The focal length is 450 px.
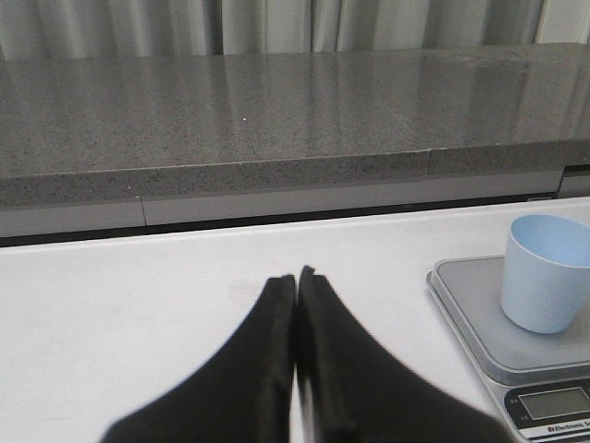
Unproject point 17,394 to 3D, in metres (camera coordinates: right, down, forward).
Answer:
(-0.234, 0.163, 0.383)

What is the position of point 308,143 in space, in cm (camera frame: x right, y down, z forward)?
(1.7, -7.7, 60.8)

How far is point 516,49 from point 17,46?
1175mm

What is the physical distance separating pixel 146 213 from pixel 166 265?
85 mm

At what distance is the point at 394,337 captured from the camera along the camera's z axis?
43.6 cm

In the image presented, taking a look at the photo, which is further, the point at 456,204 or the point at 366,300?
the point at 456,204

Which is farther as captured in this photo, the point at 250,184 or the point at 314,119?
the point at 314,119

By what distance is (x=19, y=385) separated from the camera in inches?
15.39

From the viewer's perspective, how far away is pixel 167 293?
490mm

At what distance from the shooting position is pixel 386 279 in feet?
1.672

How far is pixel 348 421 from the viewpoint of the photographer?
6.0 centimetres

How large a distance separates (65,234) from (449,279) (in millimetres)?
465

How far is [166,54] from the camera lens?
1.101 metres

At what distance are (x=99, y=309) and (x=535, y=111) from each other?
2.221ft

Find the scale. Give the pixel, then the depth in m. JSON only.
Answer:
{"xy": [497, 333], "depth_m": 0.392}

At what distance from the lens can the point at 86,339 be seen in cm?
43.6

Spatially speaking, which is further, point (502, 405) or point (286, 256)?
point (286, 256)

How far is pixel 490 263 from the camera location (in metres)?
0.474
